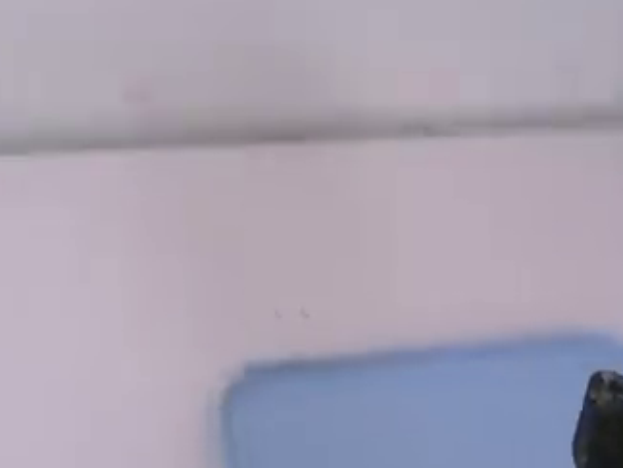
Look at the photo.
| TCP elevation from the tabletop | 30 centimeters |
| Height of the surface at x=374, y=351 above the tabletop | 0 centimeters |
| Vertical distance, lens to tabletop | 39 centimeters |
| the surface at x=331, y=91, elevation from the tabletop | 3 centimeters |
